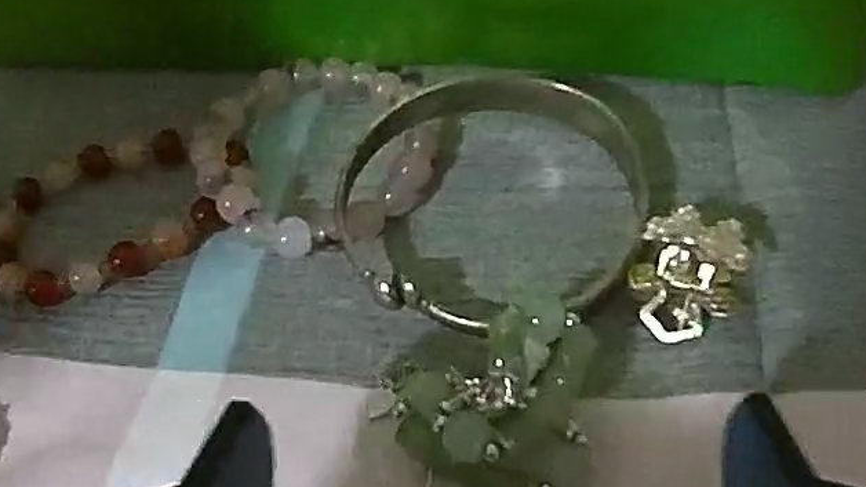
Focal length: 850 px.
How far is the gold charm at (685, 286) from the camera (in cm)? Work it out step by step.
Real size: about 2.5 cm
Edges: (671, 345), (705, 211)
Size in pixels = sqrt((705 - 671)^2 + (345 - 211)^2) = 138 px
Distance from the camera = focal length * real size / size in pixels = 850 * 2.5 / 138 = 15.4 cm
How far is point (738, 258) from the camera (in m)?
0.150
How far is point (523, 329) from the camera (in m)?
0.150
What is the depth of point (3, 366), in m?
0.153
